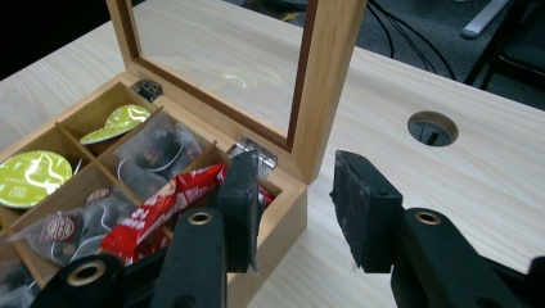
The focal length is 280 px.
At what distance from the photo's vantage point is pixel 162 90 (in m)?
0.256

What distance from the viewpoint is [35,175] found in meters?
0.230

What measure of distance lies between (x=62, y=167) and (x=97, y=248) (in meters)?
0.095

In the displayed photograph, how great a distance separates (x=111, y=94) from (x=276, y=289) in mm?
239

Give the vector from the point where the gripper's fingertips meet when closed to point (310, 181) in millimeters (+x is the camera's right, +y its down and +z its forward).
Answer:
(17, 12, 78)

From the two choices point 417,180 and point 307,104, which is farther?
point 417,180

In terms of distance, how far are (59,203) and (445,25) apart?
5.652ft

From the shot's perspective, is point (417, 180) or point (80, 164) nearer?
point (80, 164)

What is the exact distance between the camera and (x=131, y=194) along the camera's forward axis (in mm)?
200

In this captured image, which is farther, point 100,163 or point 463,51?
point 463,51

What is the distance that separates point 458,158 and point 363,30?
4.507 ft

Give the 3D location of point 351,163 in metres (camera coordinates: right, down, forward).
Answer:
(0.026, 0.003, 0.091)

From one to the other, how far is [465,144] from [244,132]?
0.229m

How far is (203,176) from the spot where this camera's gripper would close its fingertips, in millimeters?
107

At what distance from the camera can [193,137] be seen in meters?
0.232

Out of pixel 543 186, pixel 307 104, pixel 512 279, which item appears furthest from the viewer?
pixel 543 186

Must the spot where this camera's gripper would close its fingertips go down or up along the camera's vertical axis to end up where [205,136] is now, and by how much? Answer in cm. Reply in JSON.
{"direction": "up", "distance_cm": 2.0}

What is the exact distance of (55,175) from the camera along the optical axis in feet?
0.774

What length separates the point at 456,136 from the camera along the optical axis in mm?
289

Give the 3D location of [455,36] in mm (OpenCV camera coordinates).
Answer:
(892, -570, 1345)

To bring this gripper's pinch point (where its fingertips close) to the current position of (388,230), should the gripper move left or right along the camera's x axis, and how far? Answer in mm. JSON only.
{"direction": "right", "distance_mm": 23}

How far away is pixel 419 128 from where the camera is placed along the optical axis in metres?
0.311

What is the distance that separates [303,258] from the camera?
0.766 feet

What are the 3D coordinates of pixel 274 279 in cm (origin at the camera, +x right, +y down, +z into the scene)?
(0.2, 10.2, 22.7)

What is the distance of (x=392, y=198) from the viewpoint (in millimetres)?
72

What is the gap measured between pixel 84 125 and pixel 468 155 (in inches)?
14.78

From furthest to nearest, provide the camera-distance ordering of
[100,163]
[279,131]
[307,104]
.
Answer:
[100,163], [279,131], [307,104]
